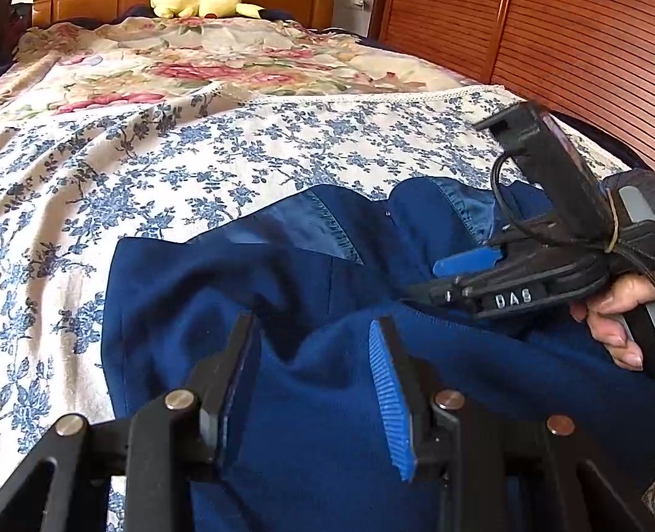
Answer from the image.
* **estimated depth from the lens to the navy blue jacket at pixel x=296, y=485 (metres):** 0.141
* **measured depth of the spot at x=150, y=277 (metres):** 0.215
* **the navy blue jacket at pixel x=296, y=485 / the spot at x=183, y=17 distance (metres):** 1.557
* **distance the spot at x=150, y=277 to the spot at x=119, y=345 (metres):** 0.050
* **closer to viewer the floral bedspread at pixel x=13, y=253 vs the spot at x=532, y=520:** spot at x=532, y=520
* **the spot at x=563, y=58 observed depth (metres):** 0.772
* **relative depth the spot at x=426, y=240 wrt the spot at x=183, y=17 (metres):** -0.832
